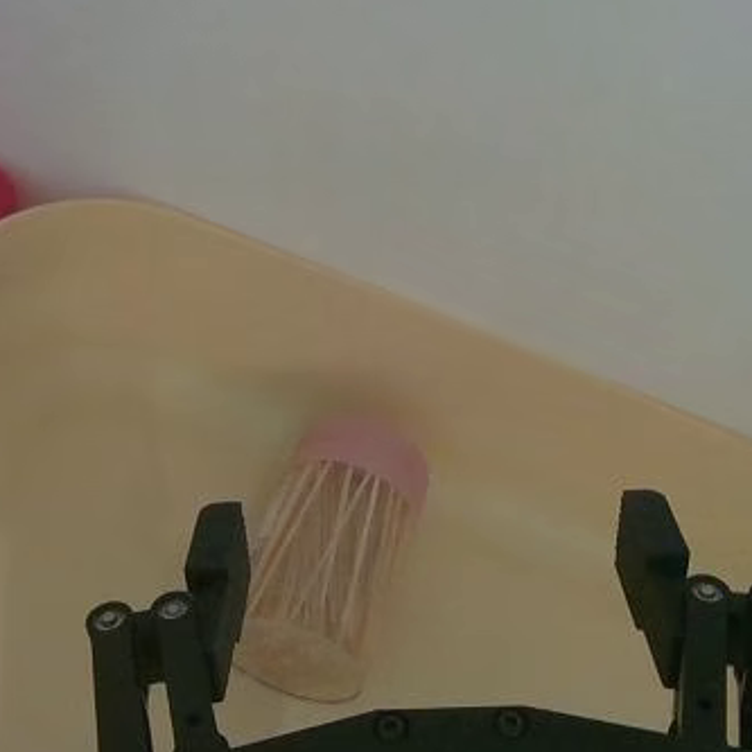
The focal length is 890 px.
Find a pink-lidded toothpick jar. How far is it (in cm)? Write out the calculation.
Pixel: (335, 558)
Edge pixels: (278, 689), (371, 420)
Apparent span = sqrt((371 - 278)^2 + (689 - 420)^2) = 285 px
True span ≈ 9.3 cm
Distance = focal length * true span / apparent span = 890 * 9.3 / 285 = 29.0 cm
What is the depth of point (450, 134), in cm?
25.5
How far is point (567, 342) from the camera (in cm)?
29.4
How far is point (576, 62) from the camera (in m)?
0.23
